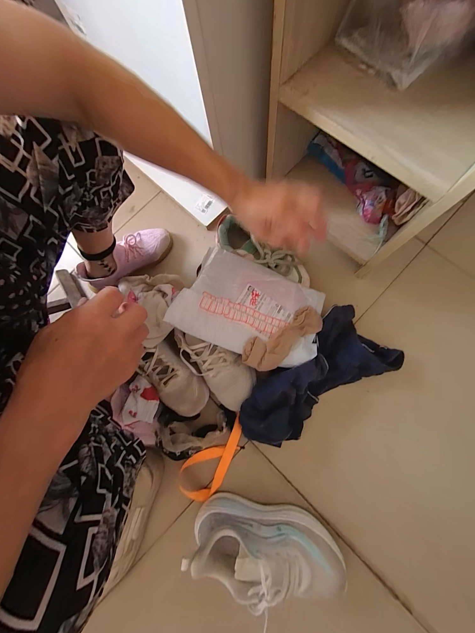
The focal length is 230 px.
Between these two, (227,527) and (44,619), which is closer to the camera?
(44,619)

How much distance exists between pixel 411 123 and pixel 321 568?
2.245ft

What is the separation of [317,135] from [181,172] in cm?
37.8

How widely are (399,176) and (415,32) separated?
0.165 meters

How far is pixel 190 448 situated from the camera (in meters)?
0.452

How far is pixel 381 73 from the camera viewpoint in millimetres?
304

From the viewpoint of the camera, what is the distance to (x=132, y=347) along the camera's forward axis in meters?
0.221

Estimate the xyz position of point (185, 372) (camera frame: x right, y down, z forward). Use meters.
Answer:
(-0.105, 0.113, 0.469)

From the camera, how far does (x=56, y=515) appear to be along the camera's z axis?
0.663 ft

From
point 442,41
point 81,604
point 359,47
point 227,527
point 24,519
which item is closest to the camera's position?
point 24,519

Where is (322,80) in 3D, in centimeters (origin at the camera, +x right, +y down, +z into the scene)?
(12.0, -33.6, 31.9)

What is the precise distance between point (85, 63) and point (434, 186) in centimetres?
39.3

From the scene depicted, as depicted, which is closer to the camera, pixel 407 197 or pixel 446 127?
pixel 446 127

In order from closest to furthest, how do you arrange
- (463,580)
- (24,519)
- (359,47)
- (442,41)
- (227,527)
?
(24,519)
(442,41)
(359,47)
(227,527)
(463,580)

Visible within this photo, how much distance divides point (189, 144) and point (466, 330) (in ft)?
2.318

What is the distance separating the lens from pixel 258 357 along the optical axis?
1.401ft

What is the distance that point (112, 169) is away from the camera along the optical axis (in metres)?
0.311

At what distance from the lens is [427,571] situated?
0.449 metres

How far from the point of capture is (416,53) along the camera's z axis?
288 mm

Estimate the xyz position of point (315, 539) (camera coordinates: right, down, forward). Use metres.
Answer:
(0.138, 0.396, 0.420)

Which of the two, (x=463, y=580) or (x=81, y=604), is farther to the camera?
(x=463, y=580)

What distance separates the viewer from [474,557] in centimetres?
47.5

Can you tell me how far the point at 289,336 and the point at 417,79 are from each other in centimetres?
40.4
